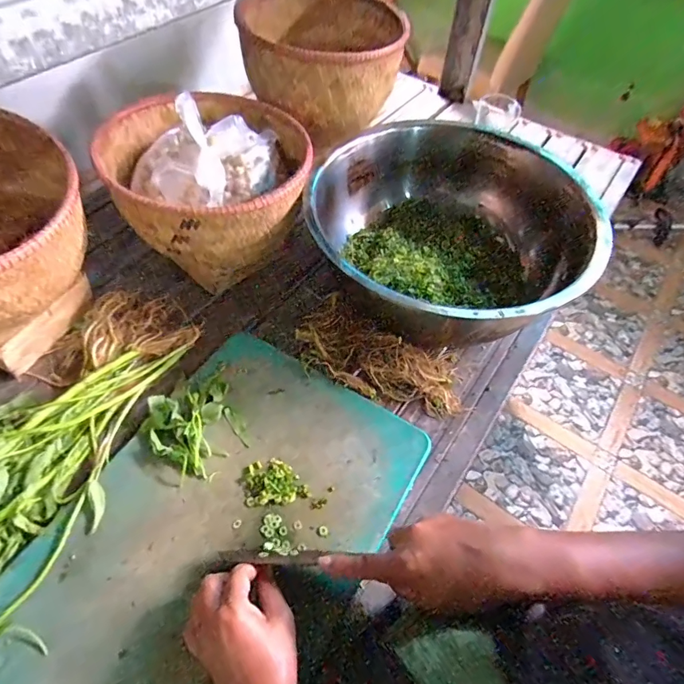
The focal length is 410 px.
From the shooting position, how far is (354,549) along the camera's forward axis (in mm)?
415

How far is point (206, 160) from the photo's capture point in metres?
0.502

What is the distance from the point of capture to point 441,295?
1.869 feet

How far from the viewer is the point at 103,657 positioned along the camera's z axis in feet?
1.209

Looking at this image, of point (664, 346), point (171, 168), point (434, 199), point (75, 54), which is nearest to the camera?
point (75, 54)

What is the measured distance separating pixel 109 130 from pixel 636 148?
2404 mm

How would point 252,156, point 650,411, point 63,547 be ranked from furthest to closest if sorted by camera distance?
1. point 650,411
2. point 252,156
3. point 63,547

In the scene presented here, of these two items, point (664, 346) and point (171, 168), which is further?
point (664, 346)

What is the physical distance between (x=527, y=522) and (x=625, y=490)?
0.406 meters

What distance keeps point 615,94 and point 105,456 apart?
9.246 feet

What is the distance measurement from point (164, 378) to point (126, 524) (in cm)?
17.5

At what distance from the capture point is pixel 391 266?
59.8 cm

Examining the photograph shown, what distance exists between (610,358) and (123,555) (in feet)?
6.426

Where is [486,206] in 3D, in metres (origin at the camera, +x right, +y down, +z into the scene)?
(0.225, -0.210, 0.641)

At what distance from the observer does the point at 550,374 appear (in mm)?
1658

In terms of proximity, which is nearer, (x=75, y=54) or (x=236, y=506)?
(x=75, y=54)

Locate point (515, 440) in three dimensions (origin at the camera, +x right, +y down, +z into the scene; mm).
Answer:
(629, 358, 1494)

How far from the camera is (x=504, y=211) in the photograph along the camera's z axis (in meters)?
0.630

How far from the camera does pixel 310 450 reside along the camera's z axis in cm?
48.0

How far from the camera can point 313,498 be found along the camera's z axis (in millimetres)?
445

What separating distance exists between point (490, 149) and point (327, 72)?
26.2cm

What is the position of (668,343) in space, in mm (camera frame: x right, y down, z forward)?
(1505, 7, 1905)
